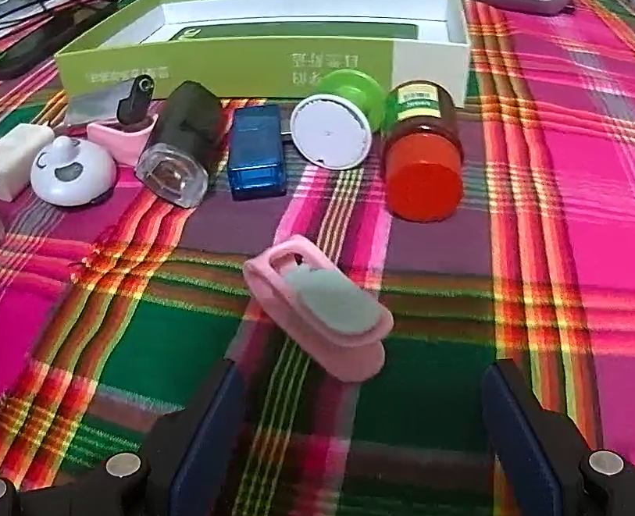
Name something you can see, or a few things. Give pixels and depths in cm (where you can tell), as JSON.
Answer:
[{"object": "white charger", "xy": [10, 161], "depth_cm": 19.3}, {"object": "open green box", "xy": [278, 37]}, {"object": "white-and-pink gadget", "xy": [75, 177], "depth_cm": 18.2}, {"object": "red-capped jar", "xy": [424, 150], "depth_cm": 15.4}, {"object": "pink clip", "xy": [321, 306], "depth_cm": 12.0}, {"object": "black cylinder", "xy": [182, 146], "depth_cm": 17.2}]

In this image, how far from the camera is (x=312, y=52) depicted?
220 mm

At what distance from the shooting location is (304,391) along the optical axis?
0.13 metres

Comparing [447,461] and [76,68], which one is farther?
[76,68]

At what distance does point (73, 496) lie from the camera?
0.07 metres

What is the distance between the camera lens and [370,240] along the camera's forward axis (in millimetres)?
165

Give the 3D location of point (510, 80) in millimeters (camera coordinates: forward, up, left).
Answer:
(252, 104, -112)

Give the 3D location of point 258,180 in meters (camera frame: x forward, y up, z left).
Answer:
(0.181, 0.029, 0.023)

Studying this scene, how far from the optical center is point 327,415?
0.12m

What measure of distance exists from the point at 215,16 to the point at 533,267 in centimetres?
32.3

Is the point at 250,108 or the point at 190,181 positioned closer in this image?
the point at 190,181

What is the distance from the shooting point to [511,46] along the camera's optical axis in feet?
0.95

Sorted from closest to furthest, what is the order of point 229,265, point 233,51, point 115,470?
1. point 115,470
2. point 229,265
3. point 233,51

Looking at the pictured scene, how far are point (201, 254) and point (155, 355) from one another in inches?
1.68

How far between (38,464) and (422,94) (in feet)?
0.60

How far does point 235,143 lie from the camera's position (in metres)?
0.19

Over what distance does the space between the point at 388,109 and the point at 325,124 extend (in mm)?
25

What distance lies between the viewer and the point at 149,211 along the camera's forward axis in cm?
18.4
